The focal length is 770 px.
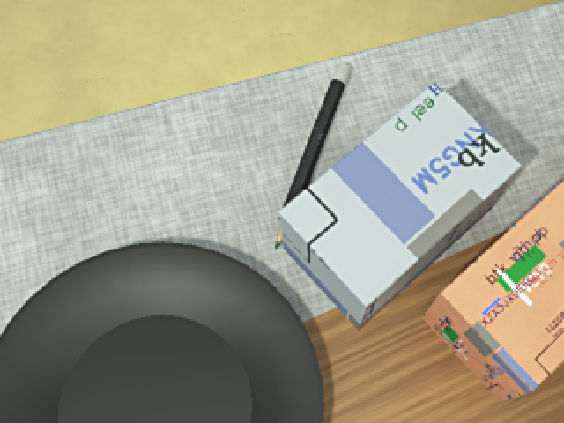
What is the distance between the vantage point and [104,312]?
0.464 m

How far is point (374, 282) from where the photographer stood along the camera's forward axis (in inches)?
15.40

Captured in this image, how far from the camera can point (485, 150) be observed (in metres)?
0.411

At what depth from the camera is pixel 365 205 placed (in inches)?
15.91
